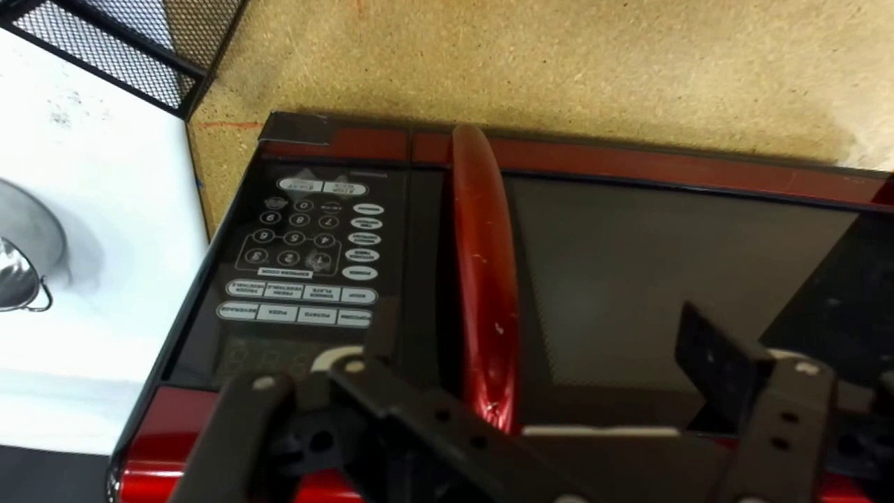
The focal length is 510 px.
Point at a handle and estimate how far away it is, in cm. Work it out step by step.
Location: (486, 272)
Opposite edges: (459, 280), (516, 277)
Apparent span = sqrt((516 - 459)**2 + (280 - 277)**2) = 57 px
True span ~ 2.3 cm
Distance = focal length * true span / apparent span = 510 * 2.3 / 57 = 20.6 cm
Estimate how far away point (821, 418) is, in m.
0.09
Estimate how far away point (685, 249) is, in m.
0.30
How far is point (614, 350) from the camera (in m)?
0.25
